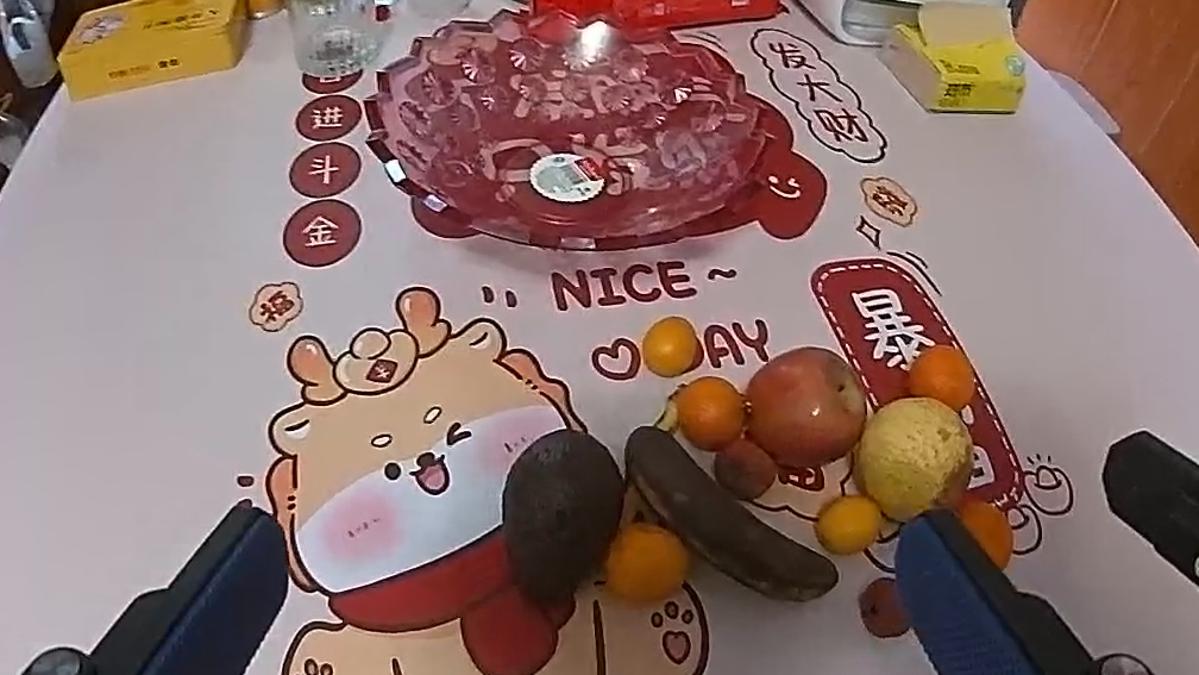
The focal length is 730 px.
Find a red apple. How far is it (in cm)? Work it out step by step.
Pixel: (802, 401)
Endpoints: (804, 348), (808, 467)
Size in pixels = sqrt((808 - 804)^2 + (467 - 348)^2) = 119 px
True size ≈ 6.3 cm
Distance from the camera = focal length * true size / size in pixels = 730 * 6.3 / 119 = 38.6 cm
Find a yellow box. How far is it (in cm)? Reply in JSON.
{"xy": [168, 36], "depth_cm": 55.1}
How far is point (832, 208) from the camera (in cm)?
54.0
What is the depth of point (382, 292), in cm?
44.6
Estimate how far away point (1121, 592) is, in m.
0.348
